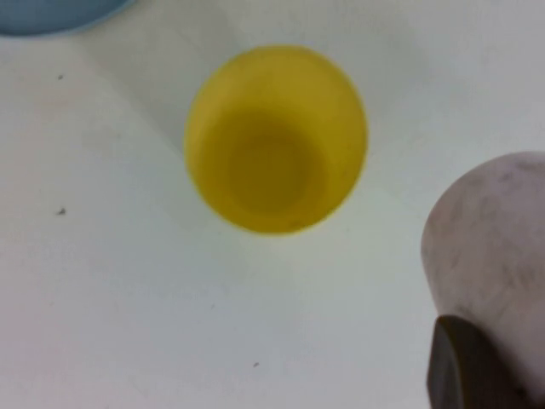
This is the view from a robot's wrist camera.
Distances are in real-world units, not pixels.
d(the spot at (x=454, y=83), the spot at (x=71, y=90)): 23 centimeters
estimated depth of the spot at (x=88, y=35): 31 centimeters
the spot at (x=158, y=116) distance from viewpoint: 30 centimeters
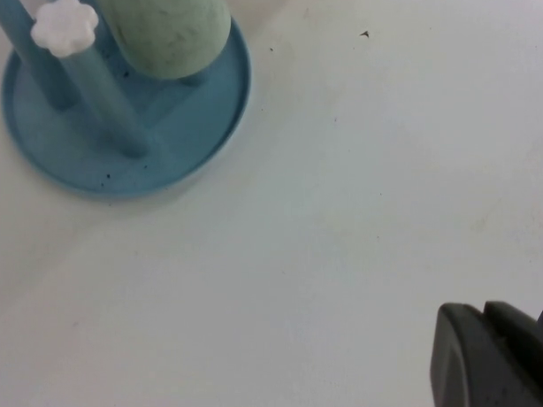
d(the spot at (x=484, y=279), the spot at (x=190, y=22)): 25 centimeters
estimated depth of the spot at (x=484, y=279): 36 centimeters
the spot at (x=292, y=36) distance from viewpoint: 42 centimeters
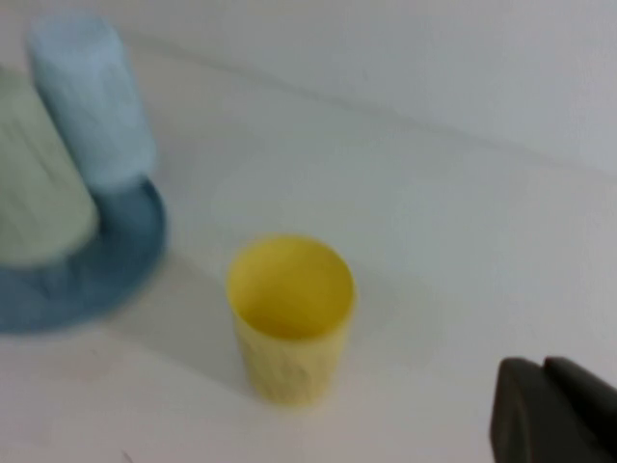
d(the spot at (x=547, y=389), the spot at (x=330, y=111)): 51 centimeters
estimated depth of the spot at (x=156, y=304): 42 centimeters
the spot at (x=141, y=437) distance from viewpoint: 35 centimeters
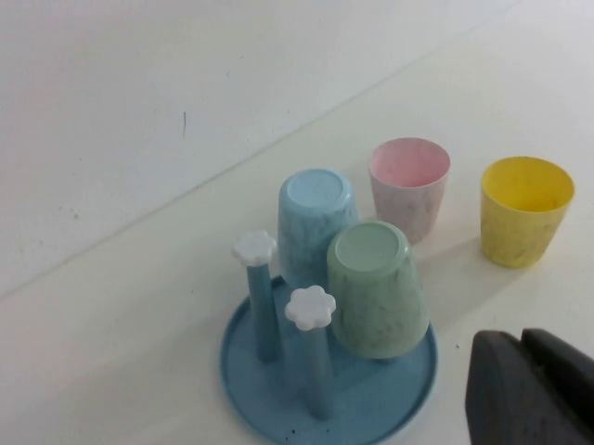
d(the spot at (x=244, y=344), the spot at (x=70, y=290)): 21 centimeters
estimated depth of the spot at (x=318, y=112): 75 centimeters
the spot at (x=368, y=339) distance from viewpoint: 41 centimeters
